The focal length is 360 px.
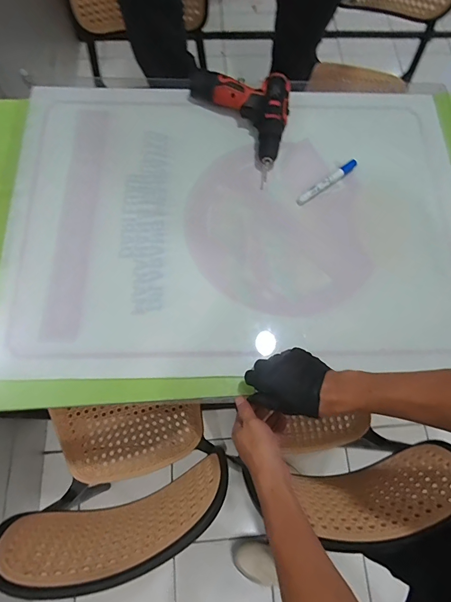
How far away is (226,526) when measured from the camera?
1213 millimetres

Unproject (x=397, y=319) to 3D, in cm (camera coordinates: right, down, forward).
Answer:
(29.2, 3.2, 61.6)

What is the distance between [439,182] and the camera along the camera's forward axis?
711mm

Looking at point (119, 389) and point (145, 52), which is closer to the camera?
point (119, 389)

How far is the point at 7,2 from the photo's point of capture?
1.399 m

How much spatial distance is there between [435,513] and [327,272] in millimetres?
402

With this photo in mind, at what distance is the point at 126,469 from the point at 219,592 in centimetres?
62.0

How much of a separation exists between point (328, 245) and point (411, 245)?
6.06 inches

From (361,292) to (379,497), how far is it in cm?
34.4

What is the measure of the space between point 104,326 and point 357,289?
43.5cm

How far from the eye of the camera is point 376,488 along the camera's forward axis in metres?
0.635

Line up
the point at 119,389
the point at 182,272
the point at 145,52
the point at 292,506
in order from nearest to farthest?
the point at 292,506, the point at 119,389, the point at 182,272, the point at 145,52

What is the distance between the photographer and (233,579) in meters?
1.139

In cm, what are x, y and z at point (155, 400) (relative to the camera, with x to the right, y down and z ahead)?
(-10.9, 15.5, 56.8)

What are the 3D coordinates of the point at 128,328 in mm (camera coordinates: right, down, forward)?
(-159, 45, 594)

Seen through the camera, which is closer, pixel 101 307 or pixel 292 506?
pixel 292 506

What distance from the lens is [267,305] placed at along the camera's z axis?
2.023ft

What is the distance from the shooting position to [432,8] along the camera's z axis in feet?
3.389

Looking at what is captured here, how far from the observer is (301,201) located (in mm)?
673

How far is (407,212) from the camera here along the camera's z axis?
2.247 ft

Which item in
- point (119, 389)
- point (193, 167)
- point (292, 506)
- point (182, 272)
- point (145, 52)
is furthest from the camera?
point (145, 52)

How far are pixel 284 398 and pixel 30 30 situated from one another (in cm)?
180.0

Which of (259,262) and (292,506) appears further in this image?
(259,262)
